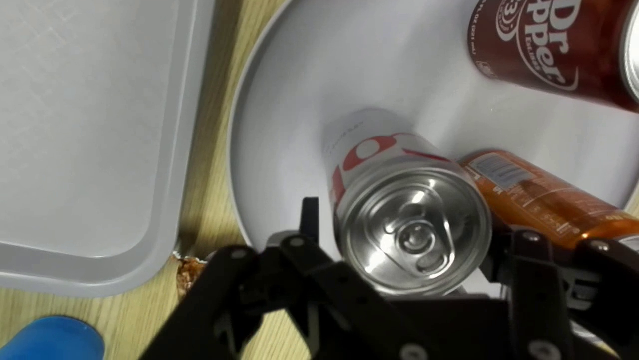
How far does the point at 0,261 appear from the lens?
0.725 ft

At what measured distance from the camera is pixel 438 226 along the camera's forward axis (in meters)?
0.141

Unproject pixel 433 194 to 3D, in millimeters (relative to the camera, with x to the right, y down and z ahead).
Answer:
(42, 7, 138)

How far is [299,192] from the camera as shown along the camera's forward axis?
234 mm

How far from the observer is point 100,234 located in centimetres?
23.1

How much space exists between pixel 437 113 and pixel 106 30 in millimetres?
190

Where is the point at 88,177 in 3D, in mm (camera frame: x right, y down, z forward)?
(-139, 1, 217)

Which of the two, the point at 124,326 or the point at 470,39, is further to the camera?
the point at 124,326

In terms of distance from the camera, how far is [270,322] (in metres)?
0.273

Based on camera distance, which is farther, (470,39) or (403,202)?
(470,39)

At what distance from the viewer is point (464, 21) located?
0.206 meters

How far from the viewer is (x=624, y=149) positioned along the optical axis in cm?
23.8

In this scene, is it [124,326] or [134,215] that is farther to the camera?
[124,326]

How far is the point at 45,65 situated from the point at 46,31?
1.7cm

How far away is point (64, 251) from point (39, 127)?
0.265ft

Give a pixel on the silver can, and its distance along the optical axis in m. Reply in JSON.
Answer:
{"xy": [415, 239], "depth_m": 0.142}

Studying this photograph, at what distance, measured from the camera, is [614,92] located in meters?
0.125
